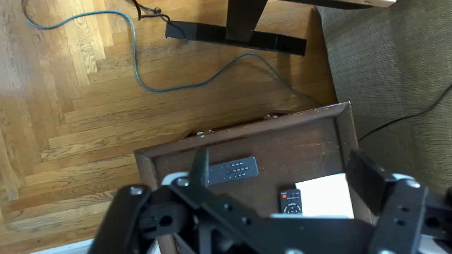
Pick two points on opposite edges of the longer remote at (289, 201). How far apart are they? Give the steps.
Real size ≈ 5.3 cm
Endpoints: (278, 202), (301, 201)
Size in pixels = √((301 - 278)² + (202 - 201)²) = 23 px
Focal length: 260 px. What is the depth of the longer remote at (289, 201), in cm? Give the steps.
Depth = focal length × real size / size in pixels = 260 × 5.3 / 23 = 59.9 cm
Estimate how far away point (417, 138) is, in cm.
78.9
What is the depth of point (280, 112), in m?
1.281
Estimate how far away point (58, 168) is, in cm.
128.1
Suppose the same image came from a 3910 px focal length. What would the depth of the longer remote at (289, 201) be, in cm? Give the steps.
Depth = focal length × real size / size in pixels = 3910 × 5.3 / 23 = 901.0 cm
